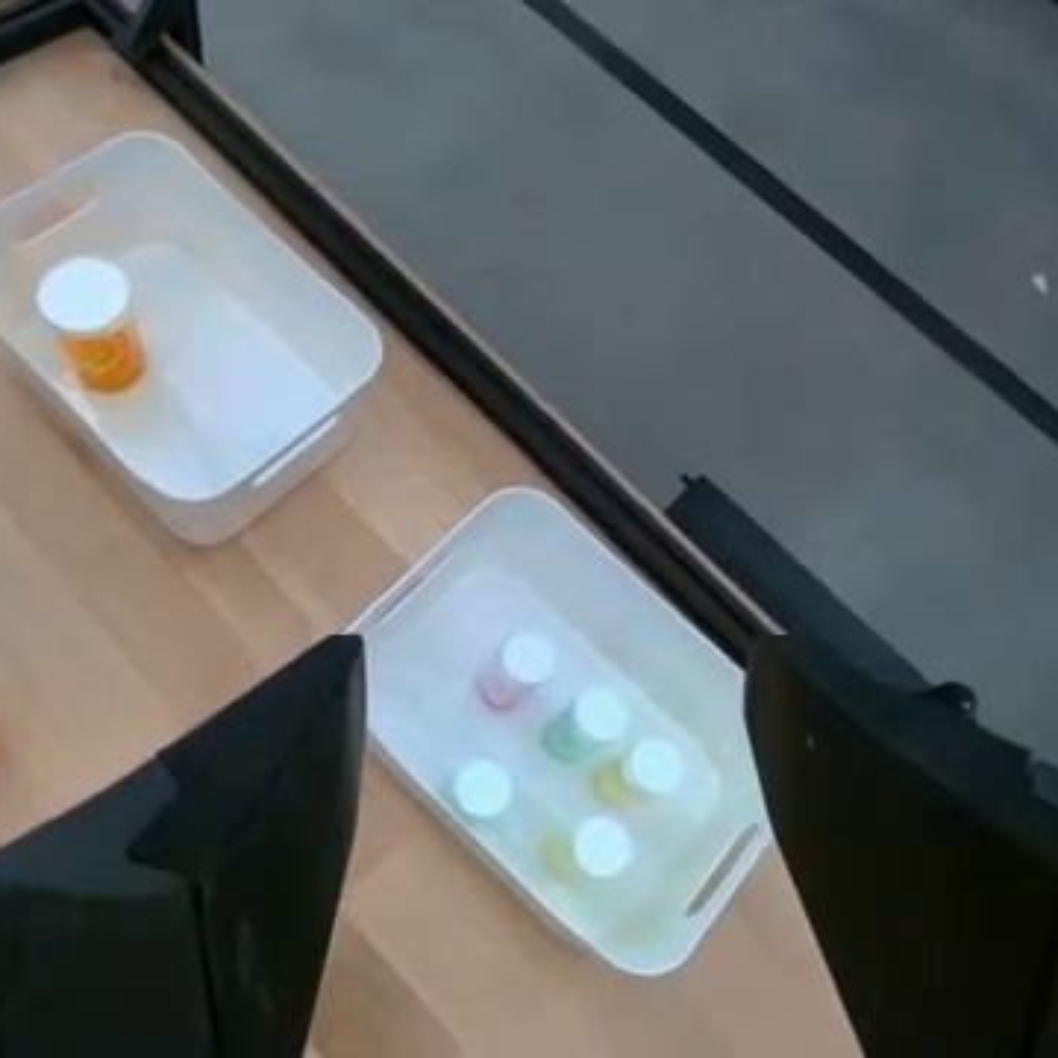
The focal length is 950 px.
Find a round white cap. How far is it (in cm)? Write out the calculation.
Position in the image: (83, 295)
Opposite edges: (36, 296), (127, 296)
Apparent size = 127 - 36 = 91 px
Physical size: about 4.5 cm
Distance from the camera = focal length * physical size / apparent size = 950 * 4.5 / 91 = 47.0 cm
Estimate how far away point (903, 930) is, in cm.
7.2
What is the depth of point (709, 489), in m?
0.979
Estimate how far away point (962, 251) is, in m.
1.903
